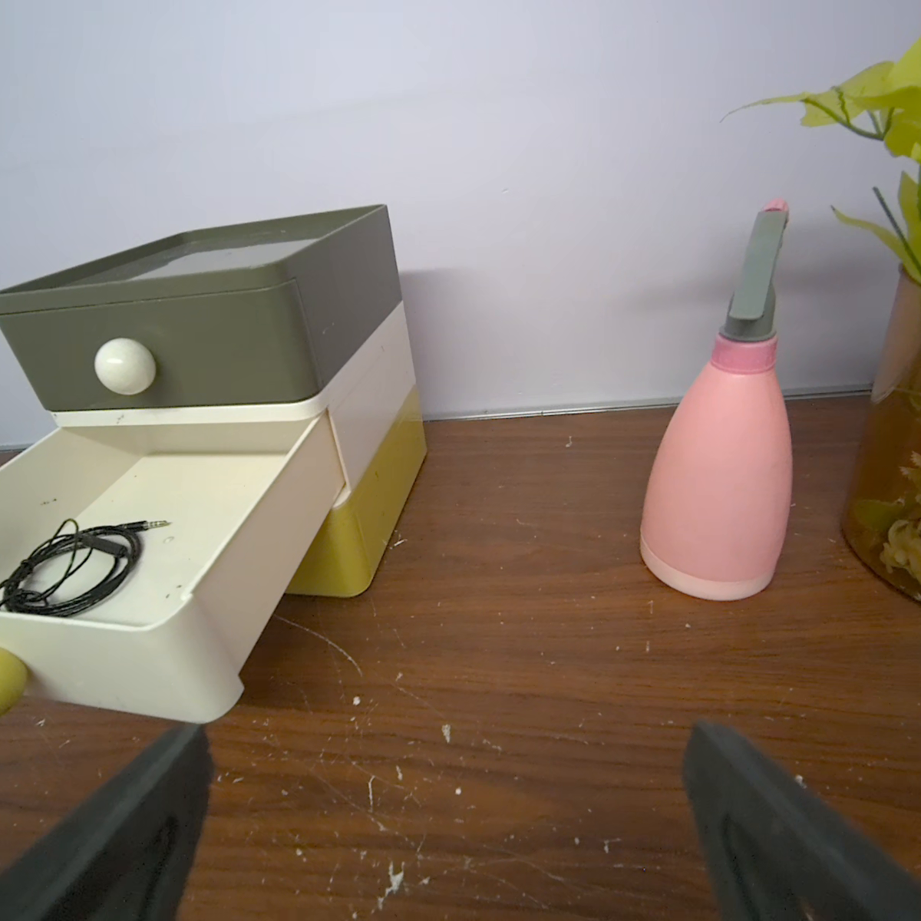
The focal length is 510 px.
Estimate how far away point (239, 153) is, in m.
0.50
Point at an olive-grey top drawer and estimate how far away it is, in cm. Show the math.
Pixel: (226, 343)
Edges: (153, 300), (165, 407)
Apparent span = sqrt((165 - 153)**2 + (407 - 300)**2) = 108 px
Real span ~ 6.0 cm
Distance from the camera = focal length * real span / apparent span = 510 * 6.0 / 108 = 28.3 cm
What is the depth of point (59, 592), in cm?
30.6
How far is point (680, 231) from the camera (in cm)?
47.8
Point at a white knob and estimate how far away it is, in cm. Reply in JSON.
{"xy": [123, 359], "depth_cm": 28.8}
